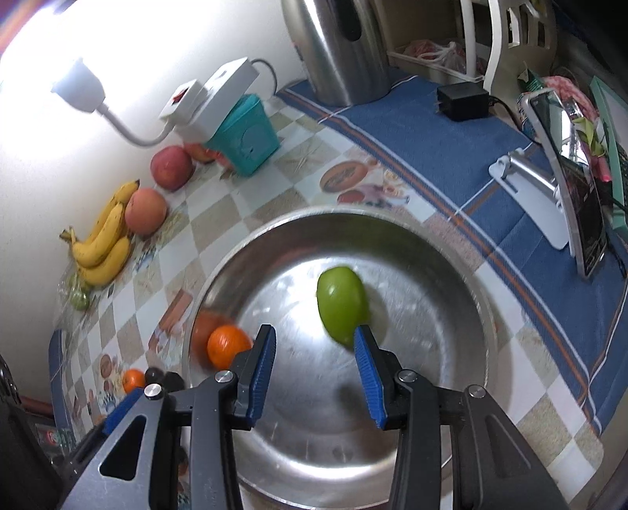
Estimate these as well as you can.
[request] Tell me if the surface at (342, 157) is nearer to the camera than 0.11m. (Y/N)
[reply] N
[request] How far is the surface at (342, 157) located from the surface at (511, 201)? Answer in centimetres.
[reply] 18.2cm
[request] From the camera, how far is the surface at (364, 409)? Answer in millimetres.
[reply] 147mm
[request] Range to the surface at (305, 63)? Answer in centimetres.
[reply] 24.4cm
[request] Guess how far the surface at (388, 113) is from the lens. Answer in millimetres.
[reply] 253mm
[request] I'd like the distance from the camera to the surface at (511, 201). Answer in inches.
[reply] 6.5in
